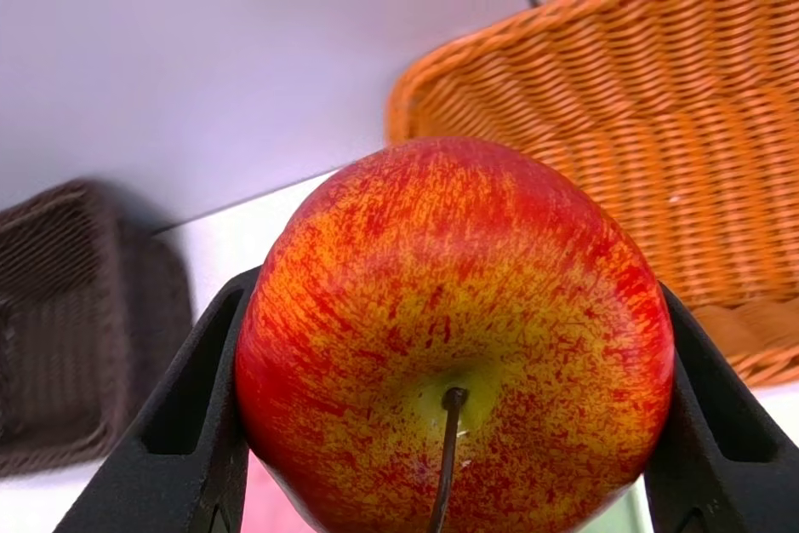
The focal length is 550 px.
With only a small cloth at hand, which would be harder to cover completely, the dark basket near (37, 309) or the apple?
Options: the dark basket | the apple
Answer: the dark basket
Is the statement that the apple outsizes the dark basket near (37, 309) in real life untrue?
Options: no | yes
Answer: yes
